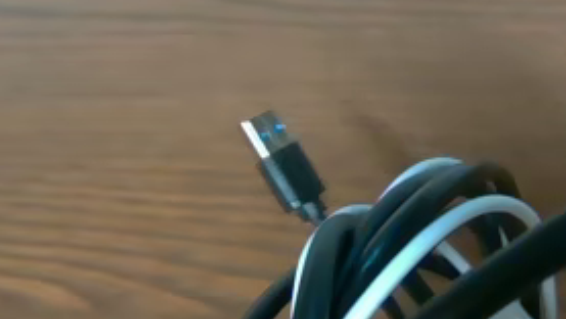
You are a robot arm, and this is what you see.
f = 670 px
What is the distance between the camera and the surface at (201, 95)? 424 mm
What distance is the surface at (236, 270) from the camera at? 353 mm
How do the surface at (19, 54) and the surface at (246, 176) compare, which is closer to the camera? the surface at (246, 176)
